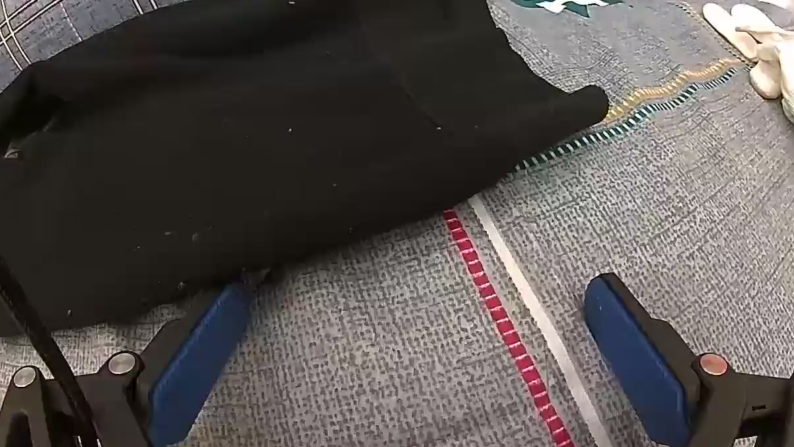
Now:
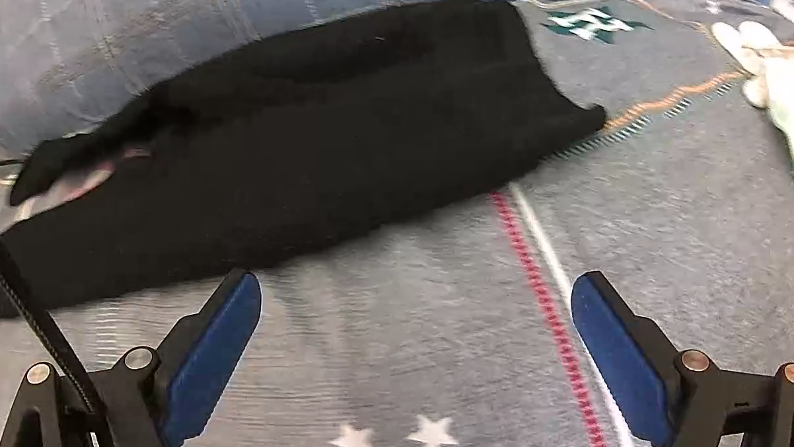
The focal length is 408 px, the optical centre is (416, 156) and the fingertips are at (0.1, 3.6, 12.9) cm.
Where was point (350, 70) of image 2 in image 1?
[253, 41]
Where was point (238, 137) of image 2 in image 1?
[118, 132]
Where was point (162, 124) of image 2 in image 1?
[50, 116]
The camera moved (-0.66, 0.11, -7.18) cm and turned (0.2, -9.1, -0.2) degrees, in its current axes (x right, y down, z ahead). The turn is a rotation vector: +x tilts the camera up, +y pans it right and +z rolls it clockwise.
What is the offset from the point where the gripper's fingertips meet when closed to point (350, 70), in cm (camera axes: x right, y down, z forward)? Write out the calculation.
Match in image 1: (253, 41)
Lens distortion: too large to triangulate
Estimated depth ≈ 29.1 cm
Right of the camera ≈ -4.9 cm
Down from the camera ≈ -6.3 cm
Offset = (right, down, depth) - fingertips = (-4.9, -6.3, 29.1) - (0.1, 3.6, 12.9) = (-5.0, -9.9, 16.2) cm
Would closing now pinch that exact spot? no
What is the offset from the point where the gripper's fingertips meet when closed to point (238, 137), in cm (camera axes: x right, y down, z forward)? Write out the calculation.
Match in image 1: (118, 132)
Lens distortion: too large to triangulate
Estimated depth ≈ 25.1 cm
Right of the camera ≈ -11.8 cm
Down from the camera ≈ -1.3 cm
Offset = (right, down, depth) - fingertips = (-11.8, -1.3, 25.1) - (0.1, 3.6, 12.9) = (-11.9, -4.9, 12.2) cm
Would closing now pinch that exact spot? no
